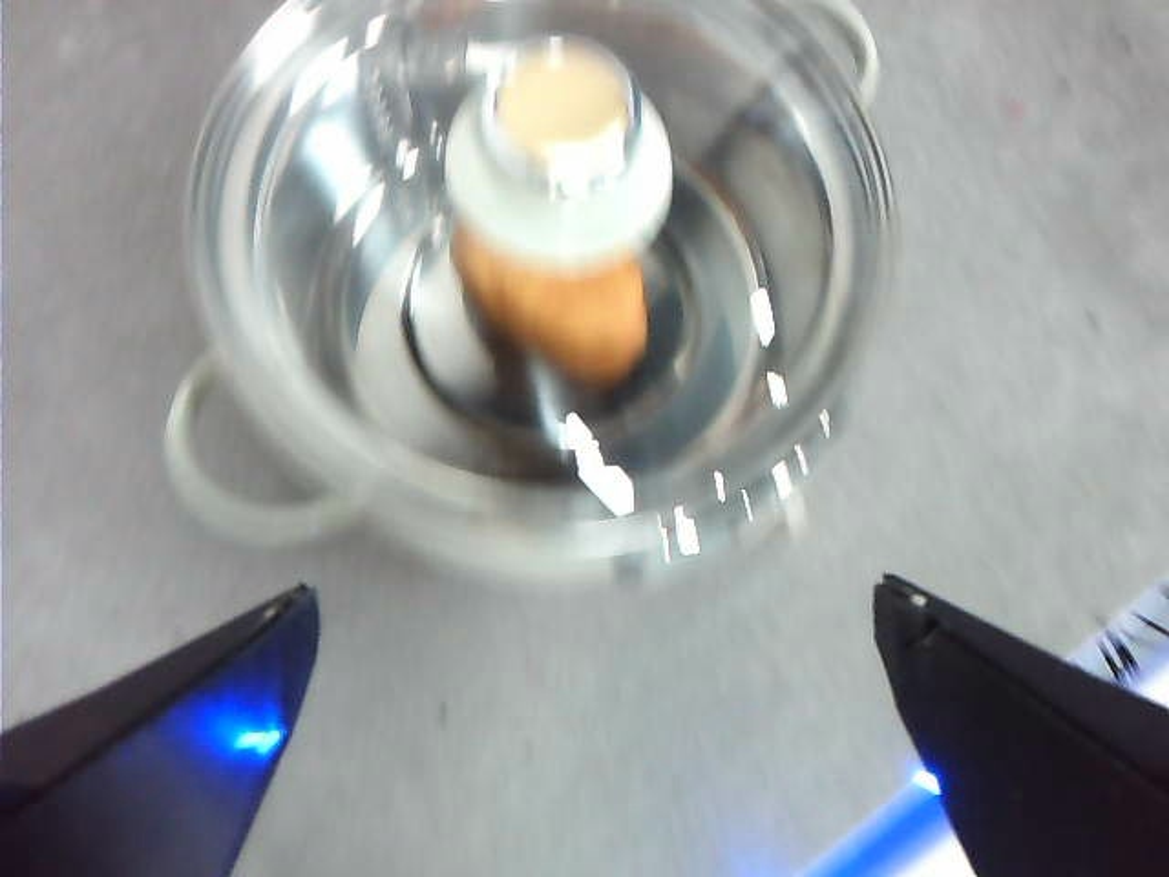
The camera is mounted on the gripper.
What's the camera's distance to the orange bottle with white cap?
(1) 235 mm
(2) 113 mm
1

